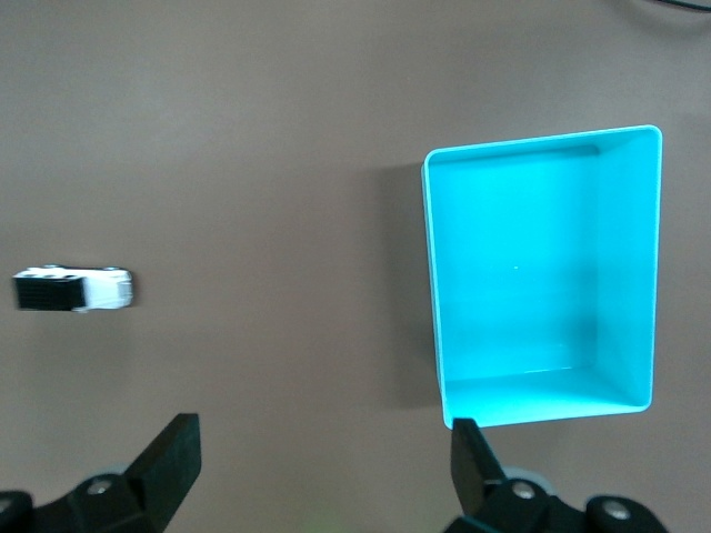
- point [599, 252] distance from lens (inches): 21.9
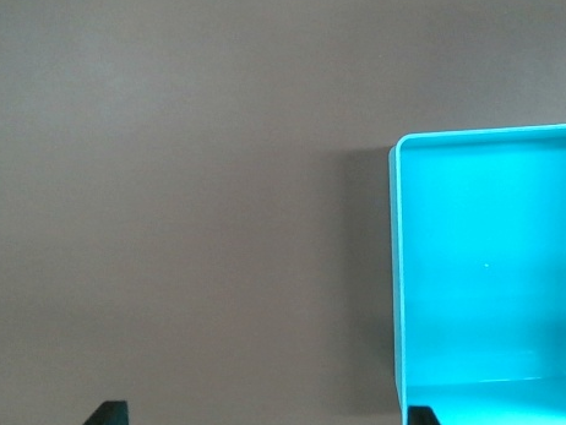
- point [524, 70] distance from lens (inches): 20.8
